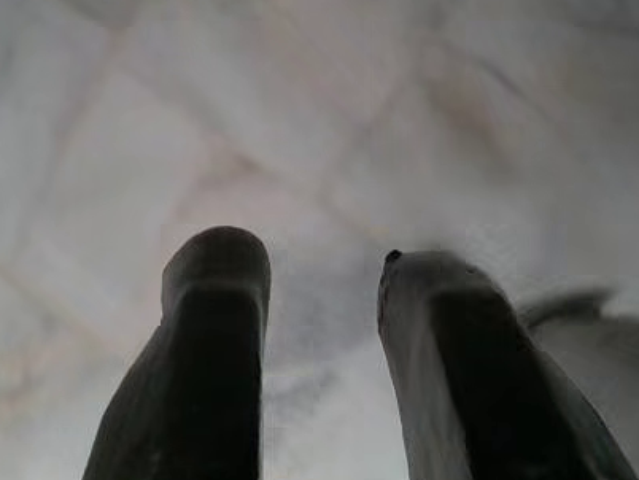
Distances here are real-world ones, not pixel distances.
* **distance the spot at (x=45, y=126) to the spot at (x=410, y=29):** 419 mm.
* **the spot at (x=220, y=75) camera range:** 667 mm.
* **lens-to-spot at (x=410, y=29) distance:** 651 mm.
